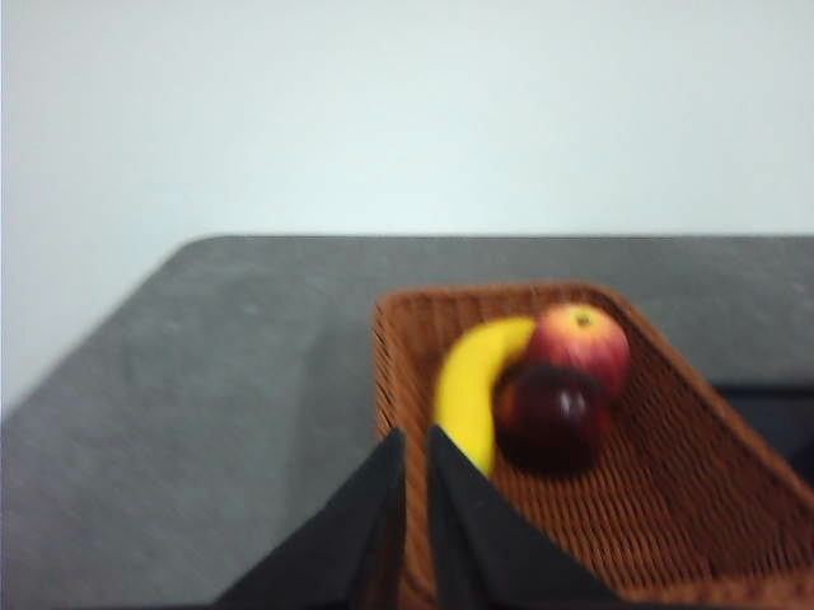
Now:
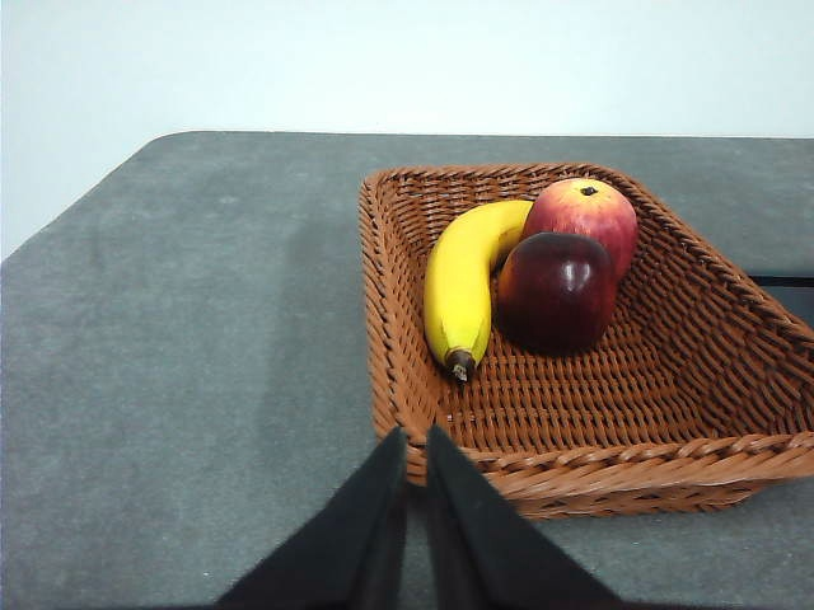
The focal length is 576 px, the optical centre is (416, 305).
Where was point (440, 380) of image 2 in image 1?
hidden
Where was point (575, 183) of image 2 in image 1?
[571, 311]
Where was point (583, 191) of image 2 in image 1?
[578, 321]
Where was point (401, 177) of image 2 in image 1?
[412, 300]
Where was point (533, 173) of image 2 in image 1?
[534, 293]
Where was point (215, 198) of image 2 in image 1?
[238, 308]
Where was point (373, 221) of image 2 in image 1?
[384, 348]
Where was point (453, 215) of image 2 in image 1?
[460, 333]
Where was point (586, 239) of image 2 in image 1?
[581, 371]
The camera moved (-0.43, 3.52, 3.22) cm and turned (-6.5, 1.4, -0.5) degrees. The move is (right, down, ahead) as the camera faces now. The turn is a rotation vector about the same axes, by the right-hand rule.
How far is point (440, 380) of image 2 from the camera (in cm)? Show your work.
In image 1: hidden, so can't triangulate
Depth ≈ 29.7 cm
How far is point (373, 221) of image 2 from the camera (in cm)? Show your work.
In image 1: (384, 348)
Lens distortion: small
Corrected for the turn = (384, 348) rotated by (6.5, -1.4, 0.5) degrees = (370, 282)
Parallax in y = 282 − 221 = 61 px
Pixels from centre = 282 − 305 = -23 px
Depth = (focal length × move down − pixels from centre × move ahead) / parallax = (576 × 3.52 − (-23) × 3.22) / 61 = (2027.52 − (-74.06)) / 61 = 2101.58 / 61 = 34.5 cm
